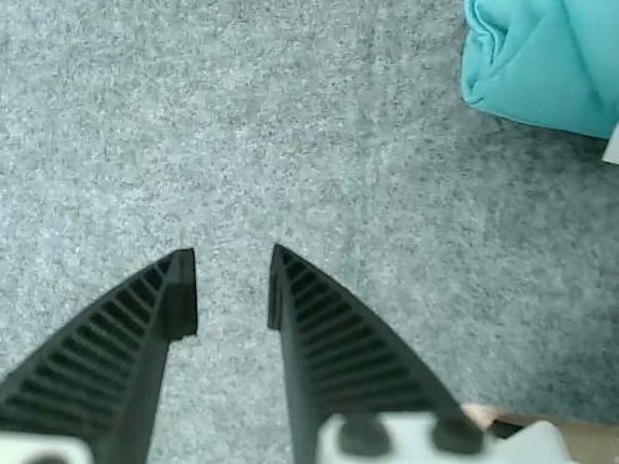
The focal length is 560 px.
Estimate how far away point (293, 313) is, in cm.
10.7
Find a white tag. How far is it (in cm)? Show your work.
Position in the image: (617, 154)
Edges: (615, 127), (615, 164)
Size in the image = 164 - 127 = 37 px
Actual size ≈ 1.4 cm
Depth = focal length · actual size / size in the image = 560 · 1.4 / 37 = 21.2 cm
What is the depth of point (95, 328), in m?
0.10
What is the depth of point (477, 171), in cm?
23.3
